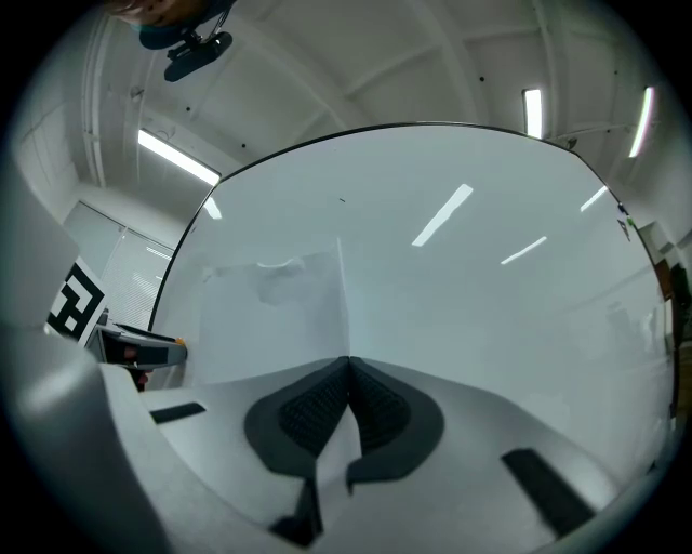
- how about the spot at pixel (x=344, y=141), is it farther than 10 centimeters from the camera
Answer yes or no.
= yes
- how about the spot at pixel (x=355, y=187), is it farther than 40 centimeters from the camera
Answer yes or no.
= no
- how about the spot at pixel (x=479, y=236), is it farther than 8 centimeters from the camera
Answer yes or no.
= yes
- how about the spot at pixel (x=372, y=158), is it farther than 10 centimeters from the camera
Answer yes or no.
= yes
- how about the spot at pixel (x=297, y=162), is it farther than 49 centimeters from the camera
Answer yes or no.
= no
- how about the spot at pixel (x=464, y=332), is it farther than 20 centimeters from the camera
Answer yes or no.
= no
